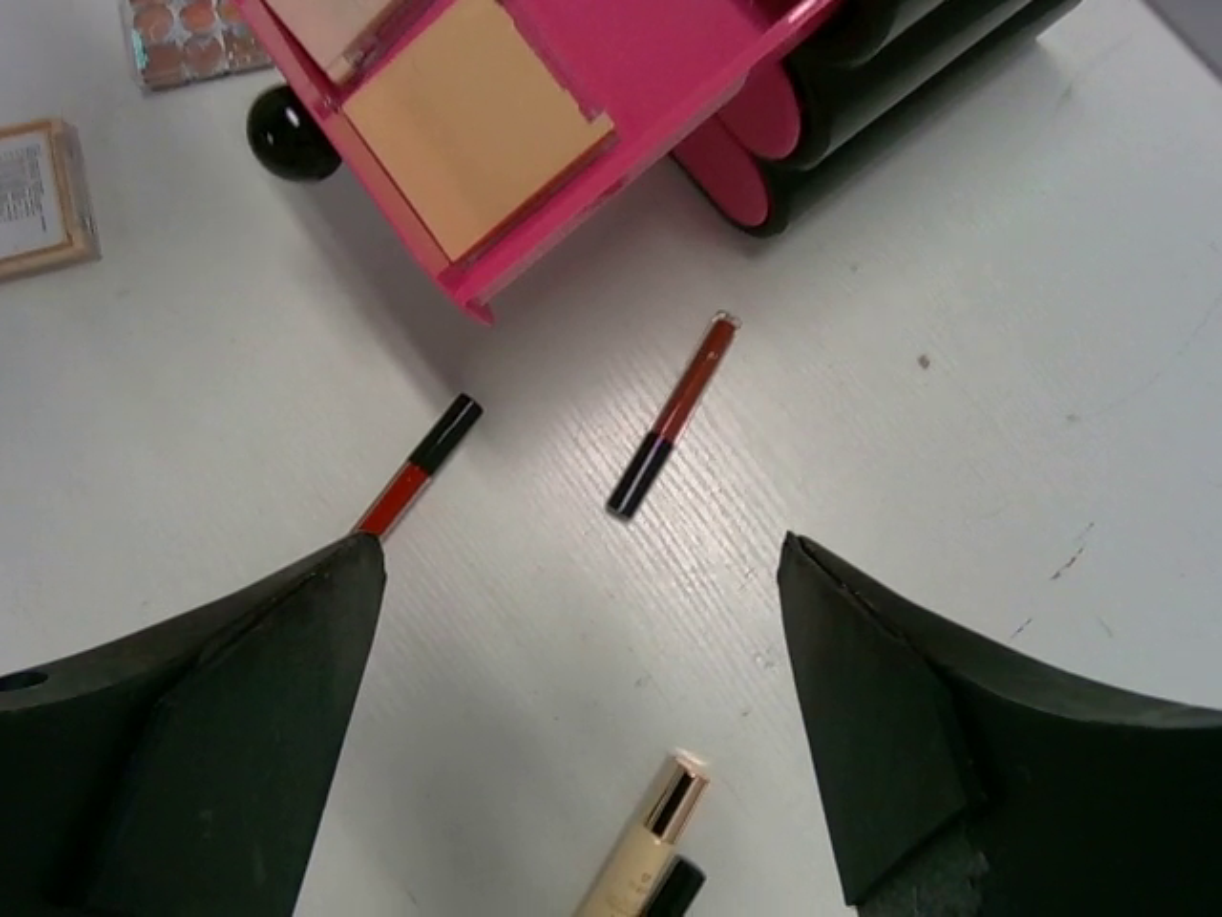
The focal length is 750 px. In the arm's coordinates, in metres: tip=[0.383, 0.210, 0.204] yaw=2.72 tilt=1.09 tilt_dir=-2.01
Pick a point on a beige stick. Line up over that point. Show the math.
Beige stick: pixel (646, 843)
Where the gripper would land: (581, 592)
Gap right in the picture ≈ 0.028 m
Gap up in the picture ≈ -0.100 m
Picture right, in the arm's axes = (cos(yaw), sin(yaw)) = (cos(2.72), sin(2.72)) = (-0.912, 0.409)
Picture up, in the arm's axes = (-sin(yaw), cos(yaw)) = (-0.409, -0.912)
Move = gap right × picture right + gap up × picture up = 0.028 × (-0.912, 0.409) + (-0.100) × (-0.409, -0.912) = (0.015, 0.103) m
Target = tip + move = (0.383, 0.210) + (0.015, 0.103) = (0.398, 0.313) m
Distance to move = √(0.015² + 0.103²) = 0.104 m
Lined up to begin with (within 0.02 m)? 0.104 ≥ 0.02, so no
